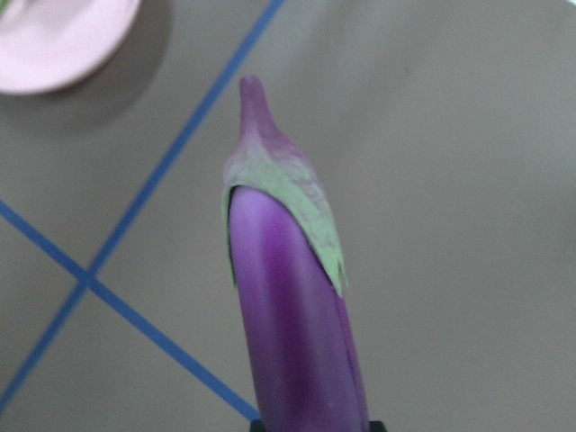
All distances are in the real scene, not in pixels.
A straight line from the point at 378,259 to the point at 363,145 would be 8.9 cm long.
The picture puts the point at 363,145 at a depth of 32.5 cm.
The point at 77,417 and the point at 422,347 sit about 27.2 cm from each other.
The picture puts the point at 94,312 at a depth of 33.2 cm.
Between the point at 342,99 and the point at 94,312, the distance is 25.9 cm.
